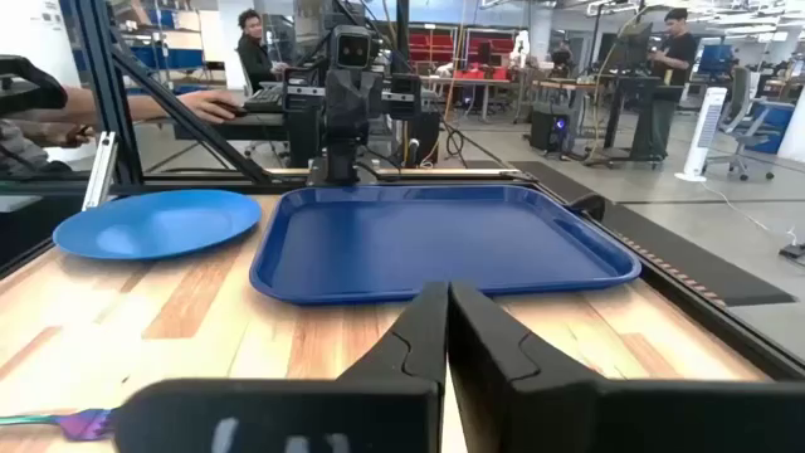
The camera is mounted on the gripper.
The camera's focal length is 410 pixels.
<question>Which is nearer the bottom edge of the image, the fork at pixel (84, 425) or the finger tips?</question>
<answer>the fork at pixel (84, 425)</answer>
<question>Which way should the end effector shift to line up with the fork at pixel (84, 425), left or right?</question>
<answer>left</answer>
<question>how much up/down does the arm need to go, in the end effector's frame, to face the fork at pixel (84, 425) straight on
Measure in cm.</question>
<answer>down: 16.4 cm</answer>
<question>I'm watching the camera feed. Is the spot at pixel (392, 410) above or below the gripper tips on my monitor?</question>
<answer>below</answer>
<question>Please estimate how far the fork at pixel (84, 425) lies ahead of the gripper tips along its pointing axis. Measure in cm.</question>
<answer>11.5 cm</answer>
